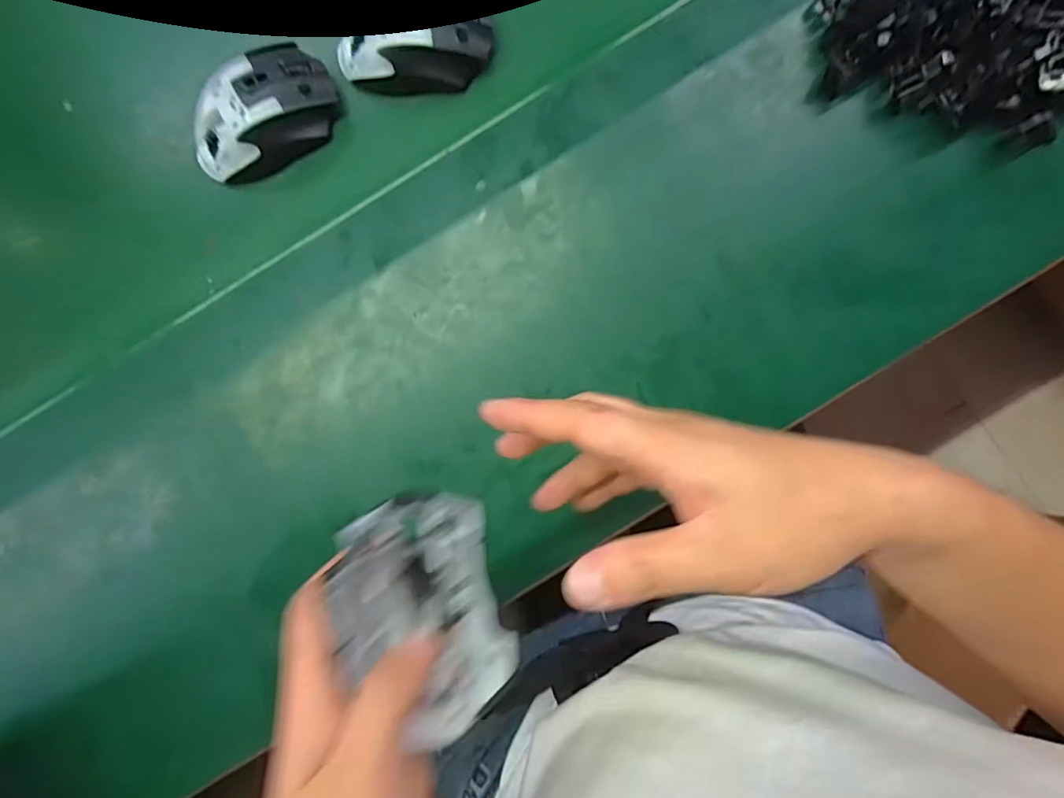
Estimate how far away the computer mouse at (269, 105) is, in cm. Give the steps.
Endpoints: (196, 158), (334, 77)
Real size: about 11.6 cm
Size in the image = sqrt((334 - 196)^2 + (158 - 77)^2) = 160 px
Focal length: about 520 px
Distance from the camera = focal length * real size / size in the image = 520 * 11.6 / 160 = 37.7 cm
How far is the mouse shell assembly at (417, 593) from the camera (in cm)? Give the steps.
Endpoints: (420, 493), (420, 751)
Real size: about 11.9 cm
Size in the image = 751 - 493 = 258 px
Distance from the camera = focal length * real size / size in the image = 520 * 11.9 / 258 = 24.0 cm
